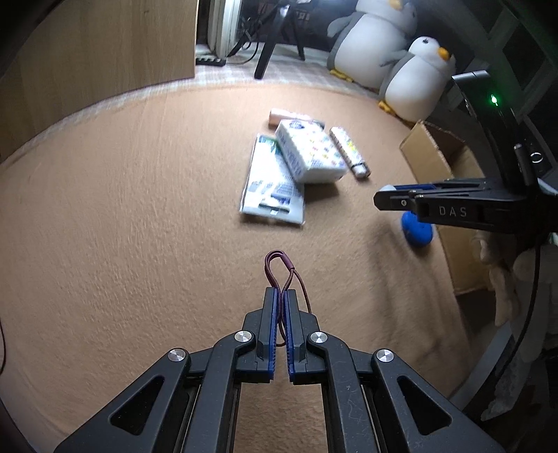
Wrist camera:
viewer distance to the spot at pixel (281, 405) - 0.134 m
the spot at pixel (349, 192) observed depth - 0.231 m
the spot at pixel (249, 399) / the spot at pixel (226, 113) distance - 0.317 m
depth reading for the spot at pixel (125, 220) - 0.169 m
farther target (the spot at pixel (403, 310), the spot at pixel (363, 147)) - the spot at pixel (363, 147)
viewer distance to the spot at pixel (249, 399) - 0.133 m
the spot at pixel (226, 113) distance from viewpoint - 0.248 m
